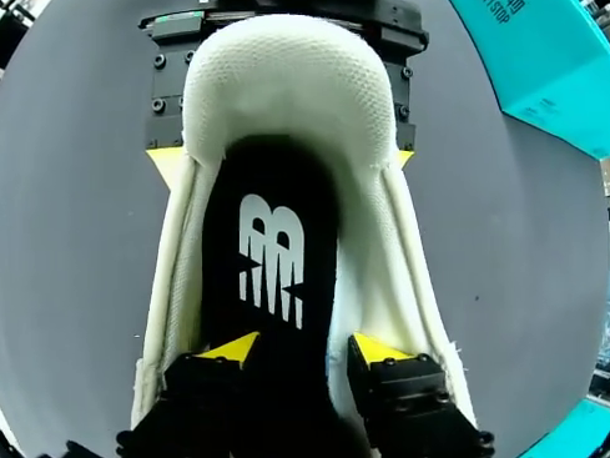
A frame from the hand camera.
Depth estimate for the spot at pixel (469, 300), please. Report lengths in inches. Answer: The distance between the lens and the spot at pixel (469, 300) is 6.2 inches.
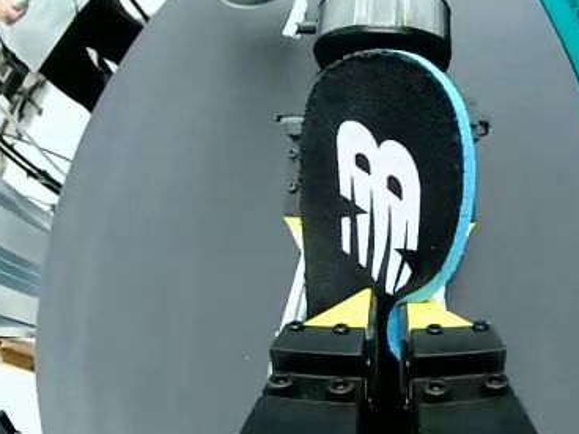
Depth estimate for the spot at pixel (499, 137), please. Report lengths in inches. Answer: The distance between the lens and the spot at pixel (499, 137) is 9.0 inches.
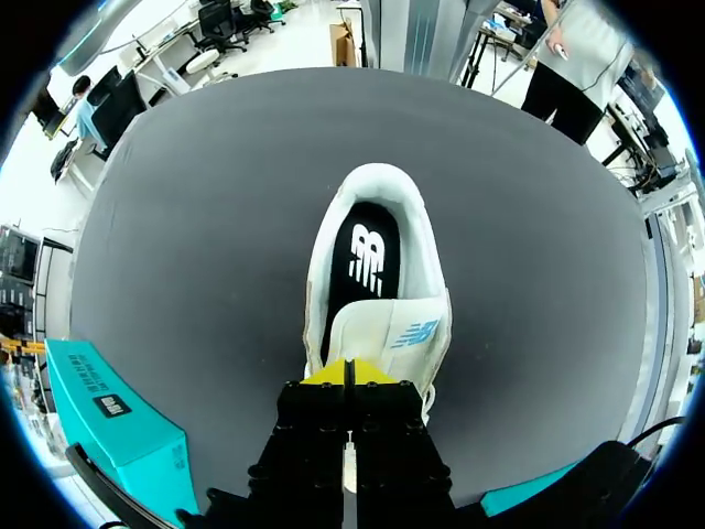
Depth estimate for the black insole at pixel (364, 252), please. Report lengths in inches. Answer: The distance between the lens and the black insole at pixel (364, 252) is 7.6 inches.
